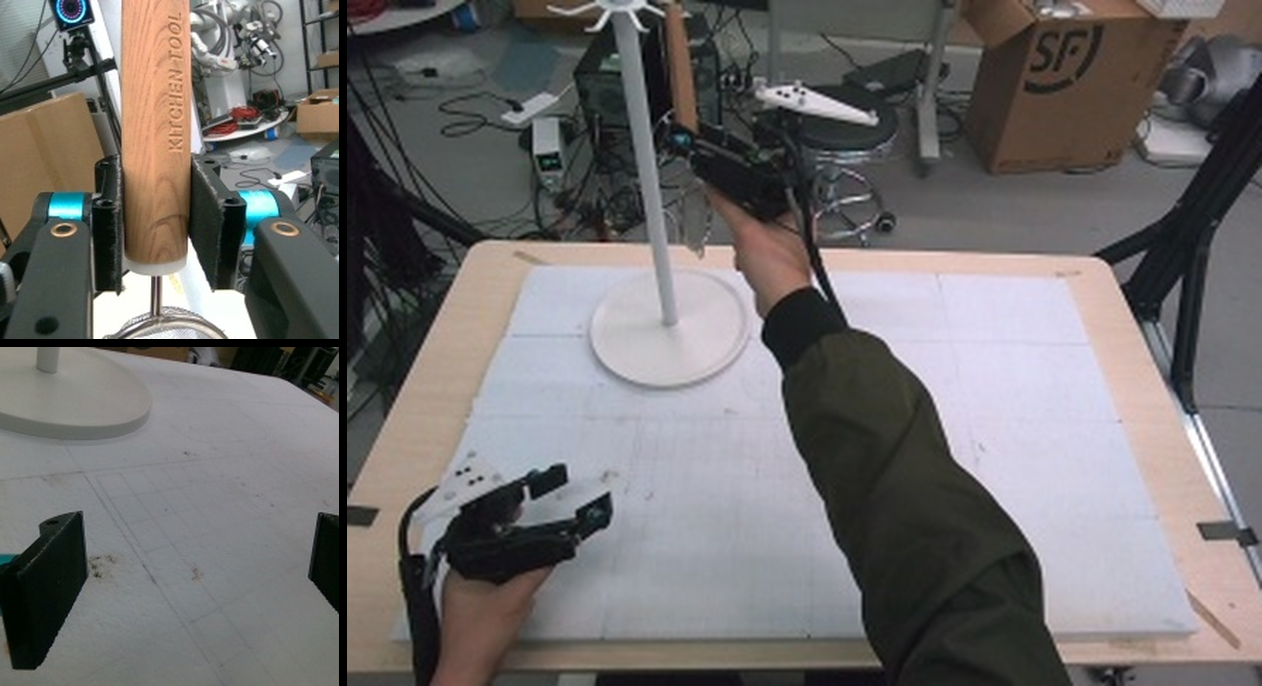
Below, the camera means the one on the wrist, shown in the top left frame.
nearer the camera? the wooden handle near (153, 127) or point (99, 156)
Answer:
The wooden handle near (153, 127)
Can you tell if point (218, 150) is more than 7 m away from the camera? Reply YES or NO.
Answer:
NO
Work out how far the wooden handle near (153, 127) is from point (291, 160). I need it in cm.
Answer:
240.2 cm
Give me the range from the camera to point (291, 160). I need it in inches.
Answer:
92.2 in
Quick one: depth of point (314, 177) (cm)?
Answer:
153.2 cm
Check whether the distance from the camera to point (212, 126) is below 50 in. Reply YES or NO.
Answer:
NO
